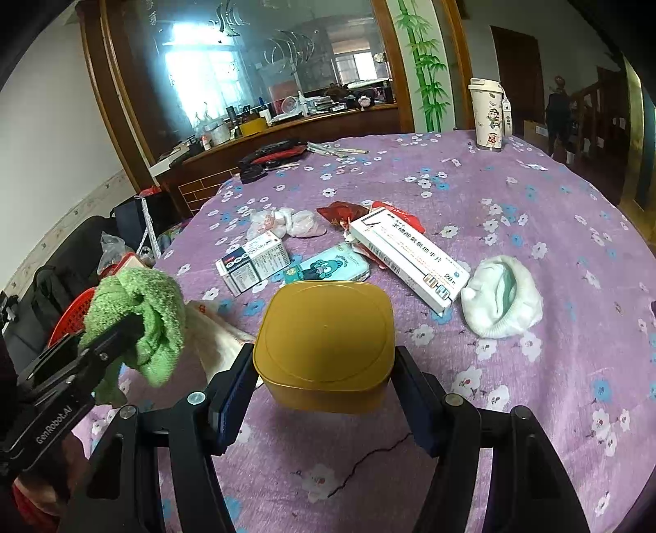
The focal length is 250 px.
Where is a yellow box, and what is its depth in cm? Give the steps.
Pixel: (324, 336)
Opposite edges: (254, 342), (395, 350)
Span in pixels = √((395 - 254)² + (350 - 342)²) = 141 px
Real span ≈ 6.3 cm
Depth = focal length × real span / span in pixels = 250 × 6.3 / 141 = 11.2 cm
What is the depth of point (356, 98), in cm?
68.2
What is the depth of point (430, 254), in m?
0.208
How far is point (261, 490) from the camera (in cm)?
12.3
